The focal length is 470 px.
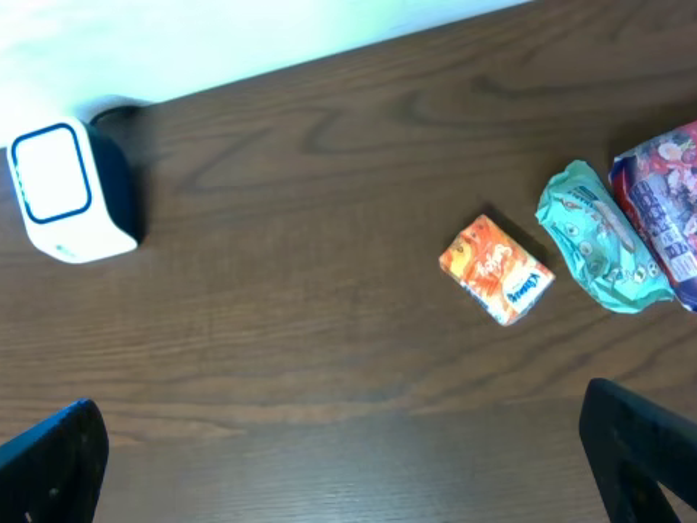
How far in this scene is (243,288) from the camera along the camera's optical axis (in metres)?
0.440

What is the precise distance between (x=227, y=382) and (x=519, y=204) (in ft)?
0.983

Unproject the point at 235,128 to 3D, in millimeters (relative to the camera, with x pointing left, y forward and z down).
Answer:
(117, 482, -137)

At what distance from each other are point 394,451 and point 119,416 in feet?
0.854

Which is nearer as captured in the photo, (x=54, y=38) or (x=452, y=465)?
(x=452, y=465)

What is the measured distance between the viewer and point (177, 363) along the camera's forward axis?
0.437 metres

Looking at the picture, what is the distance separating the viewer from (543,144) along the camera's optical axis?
41.0cm

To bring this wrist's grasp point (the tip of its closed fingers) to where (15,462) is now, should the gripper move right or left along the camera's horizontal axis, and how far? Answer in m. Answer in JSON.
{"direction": "left", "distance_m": 0.047}

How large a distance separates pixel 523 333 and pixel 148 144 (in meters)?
0.419

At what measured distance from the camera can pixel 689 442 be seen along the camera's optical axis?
2.74 inches

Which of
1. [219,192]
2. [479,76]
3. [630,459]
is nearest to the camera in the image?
[630,459]

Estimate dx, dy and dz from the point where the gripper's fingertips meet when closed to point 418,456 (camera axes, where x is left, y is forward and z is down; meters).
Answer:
(-0.059, 0.281, 0.120)

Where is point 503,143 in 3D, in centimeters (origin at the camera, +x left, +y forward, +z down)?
(-13.6, 41.8, -10.4)

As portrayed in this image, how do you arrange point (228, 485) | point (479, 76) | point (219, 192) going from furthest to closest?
point (219, 192)
point (479, 76)
point (228, 485)

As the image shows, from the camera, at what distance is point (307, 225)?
0.441m

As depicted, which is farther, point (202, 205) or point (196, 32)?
point (202, 205)

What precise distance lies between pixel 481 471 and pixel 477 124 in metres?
0.292

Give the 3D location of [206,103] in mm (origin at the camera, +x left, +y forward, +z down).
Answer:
(152, 497, -169)

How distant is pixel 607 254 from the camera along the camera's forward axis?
34.5 cm

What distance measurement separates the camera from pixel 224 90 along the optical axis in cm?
49.6

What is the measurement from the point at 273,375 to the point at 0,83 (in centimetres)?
39.6

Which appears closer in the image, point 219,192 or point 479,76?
point 479,76

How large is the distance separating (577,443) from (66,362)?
0.470m

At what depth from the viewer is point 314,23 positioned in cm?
43.7

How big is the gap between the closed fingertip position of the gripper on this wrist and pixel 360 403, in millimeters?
311

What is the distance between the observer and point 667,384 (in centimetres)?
35.1

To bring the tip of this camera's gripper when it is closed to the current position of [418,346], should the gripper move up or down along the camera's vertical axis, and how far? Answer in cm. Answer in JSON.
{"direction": "down", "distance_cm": 3.6}
